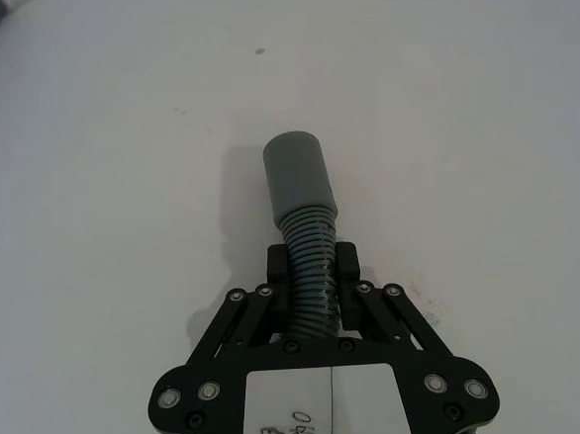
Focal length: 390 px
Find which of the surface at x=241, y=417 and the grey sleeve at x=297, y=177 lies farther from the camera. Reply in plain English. Of the pair the surface at x=241, y=417 and the grey sleeve at x=297, y=177, the one farther out is the grey sleeve at x=297, y=177.
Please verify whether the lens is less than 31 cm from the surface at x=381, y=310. yes
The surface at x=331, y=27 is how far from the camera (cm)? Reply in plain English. The surface at x=331, y=27 appears at a camera distance of 23.2 cm.
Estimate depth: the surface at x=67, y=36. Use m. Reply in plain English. The camera is separated from the surface at x=67, y=36 by 0.234 m.
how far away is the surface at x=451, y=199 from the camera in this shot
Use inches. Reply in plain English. From where the picture was taken, the surface at x=451, y=199 is about 7.4 in away.
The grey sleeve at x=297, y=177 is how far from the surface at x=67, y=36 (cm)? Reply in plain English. The surface at x=67, y=36 and the grey sleeve at x=297, y=177 sit about 17.5 cm from each other.
